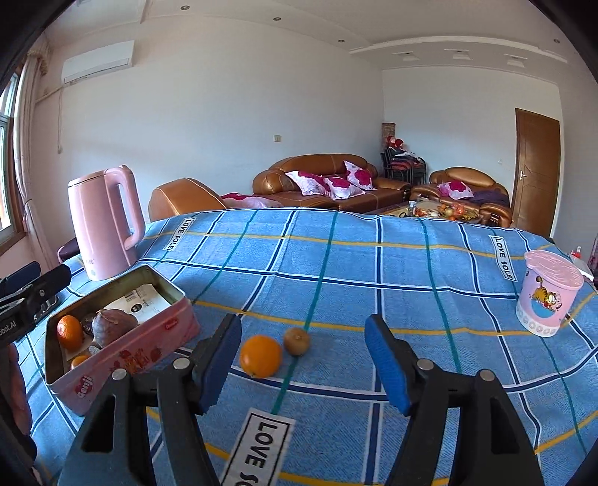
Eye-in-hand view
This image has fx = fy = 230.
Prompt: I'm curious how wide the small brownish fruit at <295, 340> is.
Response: approx. 0.026 m

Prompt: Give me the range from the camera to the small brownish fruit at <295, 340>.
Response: approx. 0.199 m

